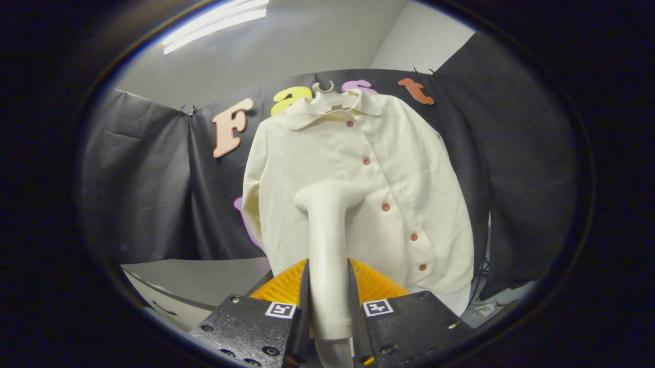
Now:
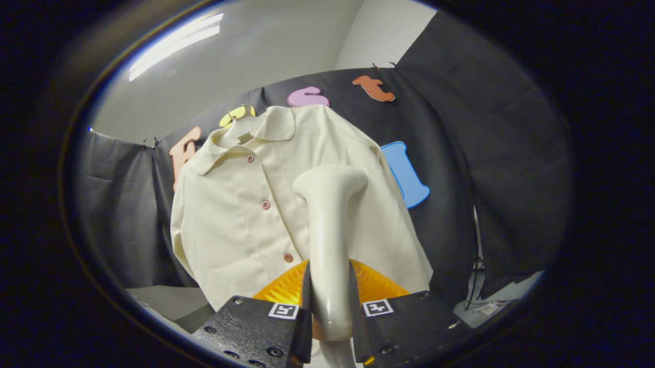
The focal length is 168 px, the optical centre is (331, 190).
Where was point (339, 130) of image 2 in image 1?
[413, 118]
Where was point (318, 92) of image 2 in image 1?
[369, 86]
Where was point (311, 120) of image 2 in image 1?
[392, 106]
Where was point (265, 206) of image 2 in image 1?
[366, 162]
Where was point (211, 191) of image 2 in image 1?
[307, 144]
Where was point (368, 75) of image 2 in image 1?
[411, 78]
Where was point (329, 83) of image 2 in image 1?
[378, 80]
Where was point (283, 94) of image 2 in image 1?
[336, 82]
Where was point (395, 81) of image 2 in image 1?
[433, 87]
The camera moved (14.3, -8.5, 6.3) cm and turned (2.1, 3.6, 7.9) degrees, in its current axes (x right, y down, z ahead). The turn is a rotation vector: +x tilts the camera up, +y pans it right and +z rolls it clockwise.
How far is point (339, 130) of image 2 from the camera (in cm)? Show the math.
In image 1: (413, 118)
Lens distortion: too large to triangulate
Depth by eye ≈ 31.2 cm
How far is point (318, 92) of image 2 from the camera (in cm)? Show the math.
In image 1: (369, 86)
Lens distortion: too large to triangulate
Depth by eye ≈ 74.8 cm
